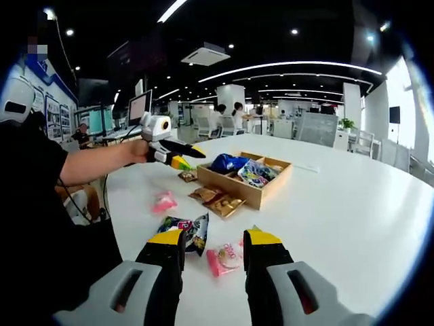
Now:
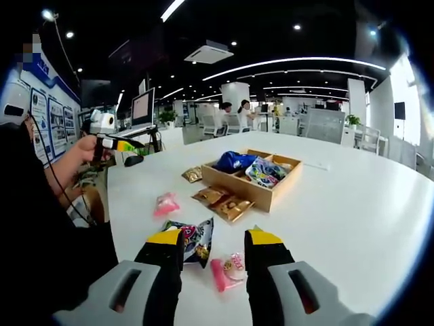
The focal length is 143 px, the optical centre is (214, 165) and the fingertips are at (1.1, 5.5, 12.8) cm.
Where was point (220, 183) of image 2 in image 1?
[214, 182]
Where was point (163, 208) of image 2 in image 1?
[161, 205]
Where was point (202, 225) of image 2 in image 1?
[198, 219]
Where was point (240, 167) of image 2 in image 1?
[233, 168]
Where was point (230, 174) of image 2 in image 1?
[223, 175]
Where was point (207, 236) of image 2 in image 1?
[203, 229]
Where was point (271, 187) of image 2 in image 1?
[261, 187]
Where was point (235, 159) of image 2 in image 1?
[228, 161]
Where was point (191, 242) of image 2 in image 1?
[189, 234]
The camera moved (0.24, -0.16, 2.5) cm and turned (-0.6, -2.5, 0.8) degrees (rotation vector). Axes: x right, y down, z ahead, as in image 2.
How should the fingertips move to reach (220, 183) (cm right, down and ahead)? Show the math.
In image 1: (214, 182)
Lens distortion: small
Without the rotation = (214, 182) rotated by (0.6, 2.5, -0.8) degrees = (220, 180)
Disparity in y = 180 - 183 = -3 px, too small to triangulate
Estimated depth ~ 32.5 cm
Right of the camera ~ 1.3 cm
Down from the camera ~ 3.9 cm
From the fingertips = (right, down, depth) - fingertips = (1.3, 3.9, 32.5) - (1.1, 5.5, 12.8) = (0.2, -1.6, 19.7) cm
Between the fingers? no
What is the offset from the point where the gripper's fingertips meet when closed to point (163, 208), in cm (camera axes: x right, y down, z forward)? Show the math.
In image 1: (161, 205)
Lens distortion: small
Without the rotation = (161, 205) rotated by (0.6, 2.5, -0.8) degrees = (169, 203)
Disparity in x = 169 - 163 = 6 px, too small to triangulate
Estimated depth ~ 24.8 cm
Right of the camera ~ -9.7 cm
Down from the camera ~ 7.9 cm
From the fingertips = (right, down, depth) - fingertips = (-9.7, 7.9, 24.8) - (1.1, 5.5, 12.8) = (-10.8, 2.4, 12.0) cm
Between the fingers? no
